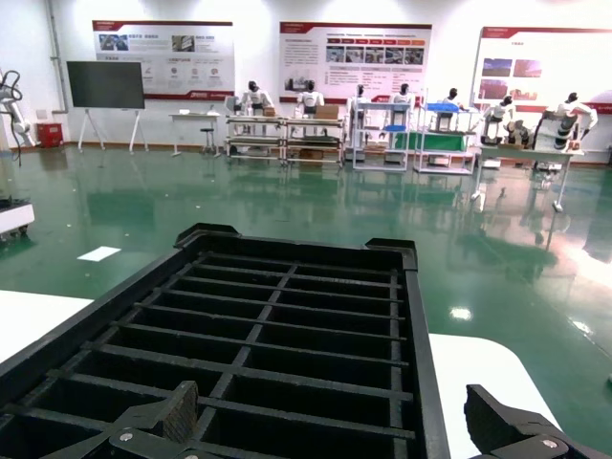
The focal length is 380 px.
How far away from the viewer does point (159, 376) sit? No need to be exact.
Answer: About 0.3 m
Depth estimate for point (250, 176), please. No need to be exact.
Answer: About 5.2 m
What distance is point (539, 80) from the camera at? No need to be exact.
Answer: About 5.7 m
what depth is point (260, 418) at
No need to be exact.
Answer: About 0.3 m
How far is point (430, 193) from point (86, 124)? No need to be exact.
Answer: About 6.2 m
